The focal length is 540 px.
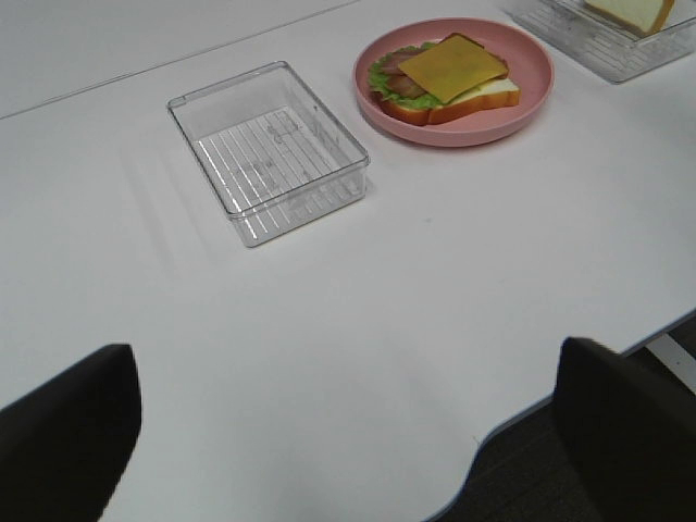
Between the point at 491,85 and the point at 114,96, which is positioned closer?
the point at 491,85

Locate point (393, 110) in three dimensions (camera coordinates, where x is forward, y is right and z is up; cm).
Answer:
(55.4, 4.8, 13.1)

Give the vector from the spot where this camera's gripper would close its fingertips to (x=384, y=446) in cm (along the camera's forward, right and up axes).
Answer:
(23.0, 2.5, -10.4)

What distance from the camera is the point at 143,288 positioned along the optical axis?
17.77 inches

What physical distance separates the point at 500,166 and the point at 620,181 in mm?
104

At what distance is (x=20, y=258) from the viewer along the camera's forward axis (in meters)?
0.485

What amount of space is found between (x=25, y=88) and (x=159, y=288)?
39.5 cm

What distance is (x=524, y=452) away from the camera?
1035mm

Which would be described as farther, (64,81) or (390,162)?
(64,81)

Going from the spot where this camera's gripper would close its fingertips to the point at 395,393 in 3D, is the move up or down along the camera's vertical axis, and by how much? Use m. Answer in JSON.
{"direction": "down", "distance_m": 0.077}

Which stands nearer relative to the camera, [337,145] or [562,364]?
[562,364]

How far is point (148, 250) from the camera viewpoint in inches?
18.86

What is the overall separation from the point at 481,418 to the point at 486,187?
0.723 ft

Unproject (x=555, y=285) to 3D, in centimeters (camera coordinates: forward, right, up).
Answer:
(42.2, 16.3, -3.8)

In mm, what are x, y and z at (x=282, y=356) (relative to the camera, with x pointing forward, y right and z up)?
(399, -48, -88)

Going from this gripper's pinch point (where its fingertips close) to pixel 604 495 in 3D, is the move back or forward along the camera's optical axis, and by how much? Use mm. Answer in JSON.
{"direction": "back", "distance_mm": 18}

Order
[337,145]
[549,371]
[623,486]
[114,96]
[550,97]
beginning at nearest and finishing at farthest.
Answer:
[623,486] → [549,371] → [337,145] → [550,97] → [114,96]

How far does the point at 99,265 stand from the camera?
47.2 cm

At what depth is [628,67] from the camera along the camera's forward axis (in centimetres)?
57.1

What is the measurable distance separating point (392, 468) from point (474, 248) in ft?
0.630

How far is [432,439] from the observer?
351 mm

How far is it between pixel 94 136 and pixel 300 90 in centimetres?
23.8

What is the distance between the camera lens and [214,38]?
28.02 inches

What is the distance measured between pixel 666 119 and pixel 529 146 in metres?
0.142

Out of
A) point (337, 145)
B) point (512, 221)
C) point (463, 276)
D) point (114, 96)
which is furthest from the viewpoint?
point (114, 96)

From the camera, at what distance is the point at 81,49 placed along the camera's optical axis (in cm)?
72.0

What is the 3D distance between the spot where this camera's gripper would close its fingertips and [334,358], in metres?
0.280
